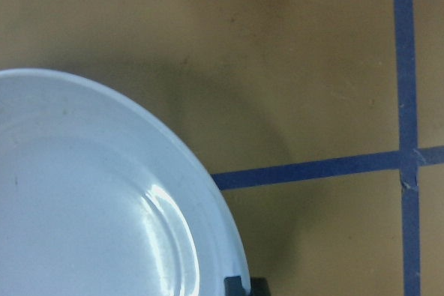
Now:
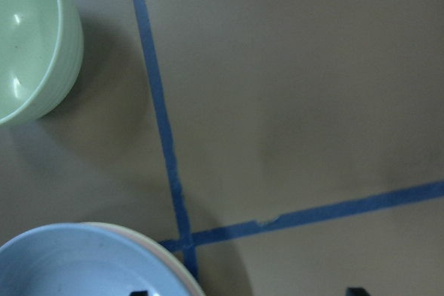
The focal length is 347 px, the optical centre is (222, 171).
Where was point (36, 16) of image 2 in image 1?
out of view
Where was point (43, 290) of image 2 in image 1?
out of view
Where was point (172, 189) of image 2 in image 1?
out of view
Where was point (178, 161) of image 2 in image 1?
out of view
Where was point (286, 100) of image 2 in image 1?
out of view
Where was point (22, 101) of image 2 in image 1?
out of view
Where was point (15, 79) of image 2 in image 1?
out of view
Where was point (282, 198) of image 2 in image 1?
out of view
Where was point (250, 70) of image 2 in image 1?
out of view
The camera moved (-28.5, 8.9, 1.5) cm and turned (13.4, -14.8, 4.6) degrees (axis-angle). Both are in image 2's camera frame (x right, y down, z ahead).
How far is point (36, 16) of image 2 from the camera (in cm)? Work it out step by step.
In image 1: out of view, so can't triangulate
Depth: about 29.1 cm
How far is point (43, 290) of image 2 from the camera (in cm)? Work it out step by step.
In image 1: out of view, so can't triangulate
Depth: about 26.9 cm
